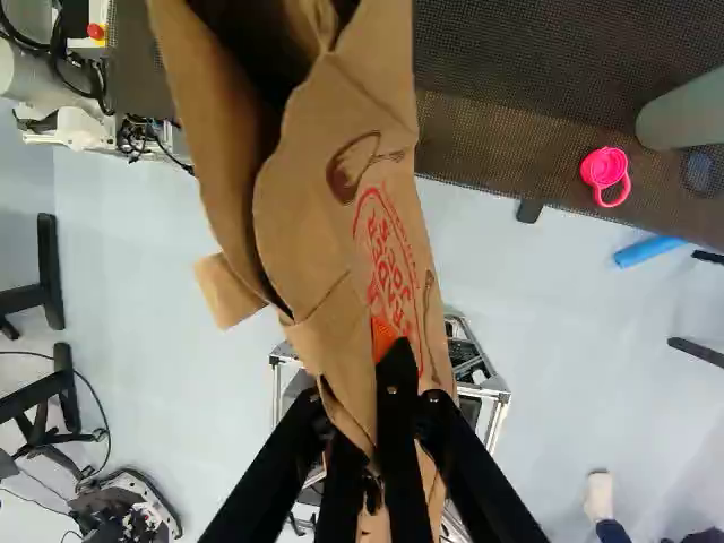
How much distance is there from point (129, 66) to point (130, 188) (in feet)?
3.114

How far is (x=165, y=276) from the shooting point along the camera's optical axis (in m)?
1.233

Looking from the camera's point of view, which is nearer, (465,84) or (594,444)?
(465,84)

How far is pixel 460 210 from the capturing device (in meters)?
1.047

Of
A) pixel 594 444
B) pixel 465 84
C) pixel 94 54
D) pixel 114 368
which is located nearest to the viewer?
pixel 465 84

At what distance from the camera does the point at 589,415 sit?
3.900 ft

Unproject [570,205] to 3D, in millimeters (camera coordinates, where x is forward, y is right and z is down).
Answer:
(411, 305, -118)

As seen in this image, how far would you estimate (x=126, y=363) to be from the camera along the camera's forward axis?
137.9 cm

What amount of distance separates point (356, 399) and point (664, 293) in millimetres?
1479

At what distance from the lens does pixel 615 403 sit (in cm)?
116.1

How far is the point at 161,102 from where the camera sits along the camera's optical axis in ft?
1.451

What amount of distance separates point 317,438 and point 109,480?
231.8 cm

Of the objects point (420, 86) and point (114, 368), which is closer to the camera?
point (420, 86)

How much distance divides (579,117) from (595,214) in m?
0.144

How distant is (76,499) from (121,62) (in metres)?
2.407

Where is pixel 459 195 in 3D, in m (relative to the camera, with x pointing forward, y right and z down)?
(1.033, 0.336, -0.332)

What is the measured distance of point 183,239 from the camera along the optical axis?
1.179 metres

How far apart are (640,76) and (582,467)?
1604mm

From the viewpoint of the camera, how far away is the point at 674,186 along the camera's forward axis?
1.275 feet

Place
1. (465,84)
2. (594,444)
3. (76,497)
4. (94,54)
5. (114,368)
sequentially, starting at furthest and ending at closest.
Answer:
(76,497)
(114,368)
(594,444)
(94,54)
(465,84)

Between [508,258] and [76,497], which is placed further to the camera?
[76,497]

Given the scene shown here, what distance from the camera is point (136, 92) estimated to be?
1.450 feet

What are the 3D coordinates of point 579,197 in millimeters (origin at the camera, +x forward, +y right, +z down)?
(407, 316, -129)
